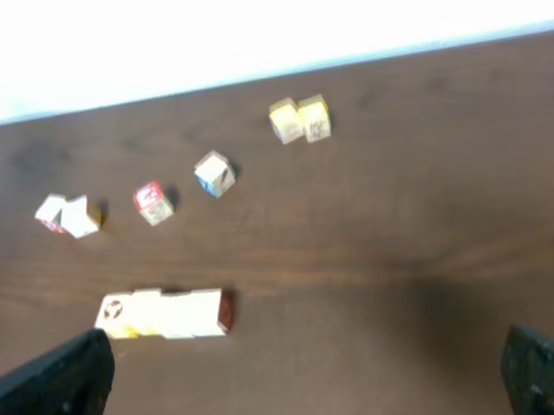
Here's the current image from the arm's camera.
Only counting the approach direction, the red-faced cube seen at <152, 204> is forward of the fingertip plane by 329mm.
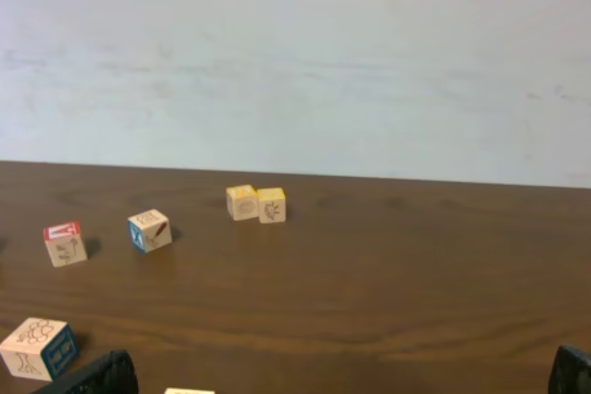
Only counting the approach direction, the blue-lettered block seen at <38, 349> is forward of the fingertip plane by 144mm.
